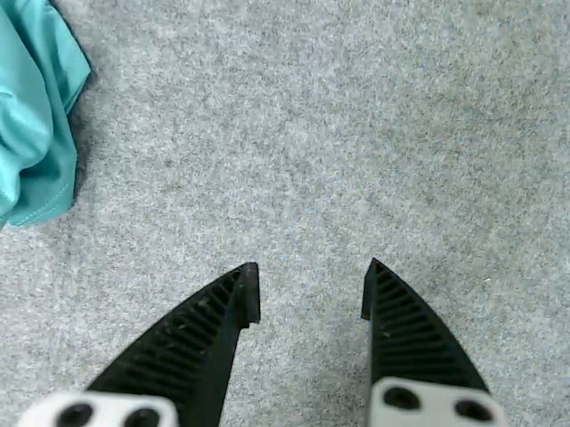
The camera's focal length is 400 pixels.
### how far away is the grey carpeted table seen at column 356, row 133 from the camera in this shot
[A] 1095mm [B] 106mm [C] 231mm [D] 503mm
[C]

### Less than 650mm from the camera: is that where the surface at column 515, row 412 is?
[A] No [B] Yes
[B]

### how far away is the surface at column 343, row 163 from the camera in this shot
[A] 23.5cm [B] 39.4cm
[A]

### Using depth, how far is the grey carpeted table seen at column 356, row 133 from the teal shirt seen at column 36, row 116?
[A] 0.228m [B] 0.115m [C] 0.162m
[C]

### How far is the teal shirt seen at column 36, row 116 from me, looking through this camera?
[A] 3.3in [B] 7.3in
[B]

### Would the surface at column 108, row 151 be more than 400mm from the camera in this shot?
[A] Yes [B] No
[B]

